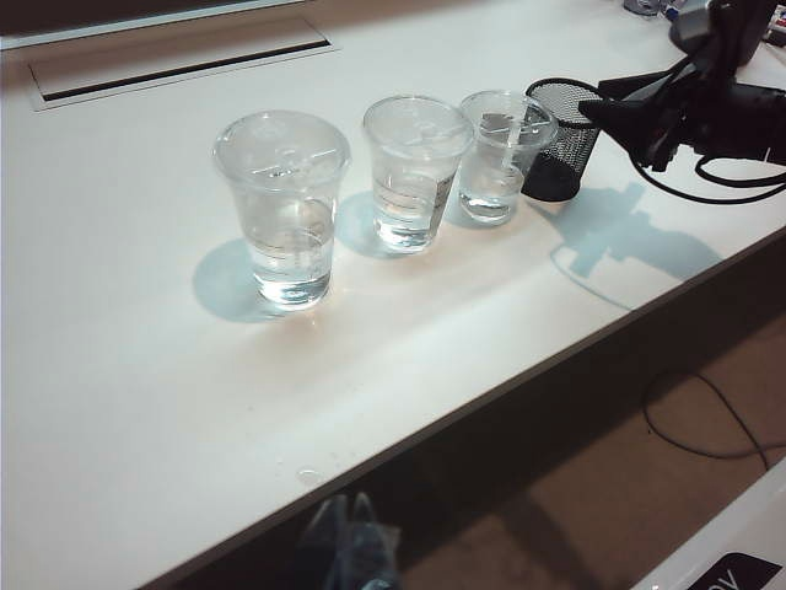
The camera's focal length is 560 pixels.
The cup at [283, 160] is on the left or the right of the end effector?
Answer:
Left.
The cup at [283, 160] — how far ahead of the fingertips along the approach axis? Roughly is fine.
Answer:
32 cm.
